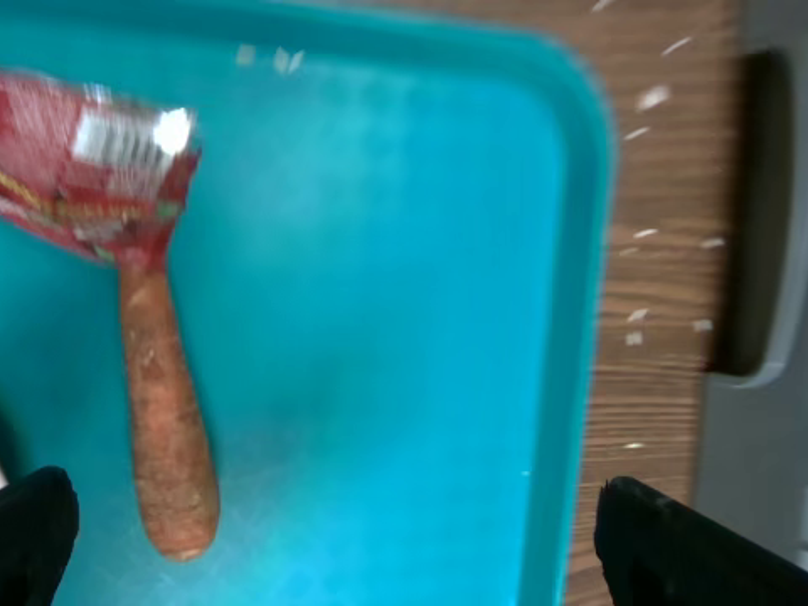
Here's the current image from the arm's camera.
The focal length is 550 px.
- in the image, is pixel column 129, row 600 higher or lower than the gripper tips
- lower
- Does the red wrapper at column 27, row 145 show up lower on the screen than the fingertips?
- nope
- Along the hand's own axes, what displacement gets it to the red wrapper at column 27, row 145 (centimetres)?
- left by 10.2 cm / up by 4.1 cm / forward by 11.2 cm
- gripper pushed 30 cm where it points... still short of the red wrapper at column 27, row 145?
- nope
